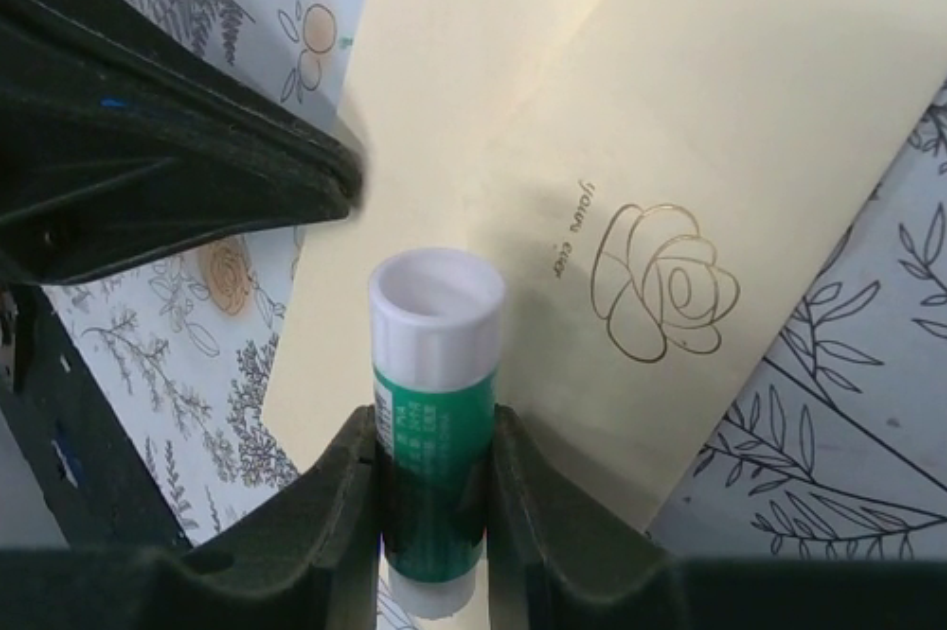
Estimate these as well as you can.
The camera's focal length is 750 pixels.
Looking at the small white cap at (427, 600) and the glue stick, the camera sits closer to the glue stick.
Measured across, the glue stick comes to 0.02 metres.
